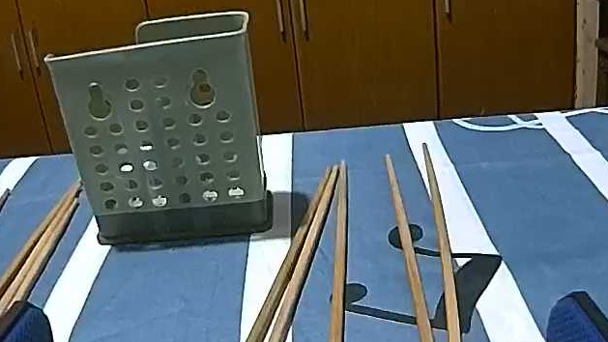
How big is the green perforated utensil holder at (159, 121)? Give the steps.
True size: about 15.7 cm
Edges: (144, 22), (172, 239)
Size in the image = sqrt((172 - 144)^2 + (239 - 22)^2) = 219 px
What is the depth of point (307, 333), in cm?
31.1
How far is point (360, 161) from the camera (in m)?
0.500
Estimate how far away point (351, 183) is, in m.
0.466
